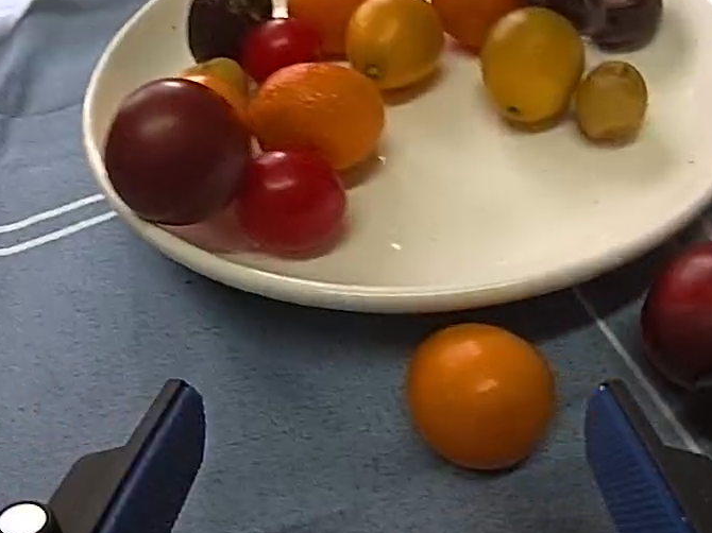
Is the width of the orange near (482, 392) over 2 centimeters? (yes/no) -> Yes.
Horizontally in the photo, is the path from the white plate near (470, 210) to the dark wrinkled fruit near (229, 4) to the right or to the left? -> Left.
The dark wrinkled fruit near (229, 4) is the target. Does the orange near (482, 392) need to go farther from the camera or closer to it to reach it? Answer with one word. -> Farther.
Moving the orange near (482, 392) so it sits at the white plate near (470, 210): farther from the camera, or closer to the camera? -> Farther.
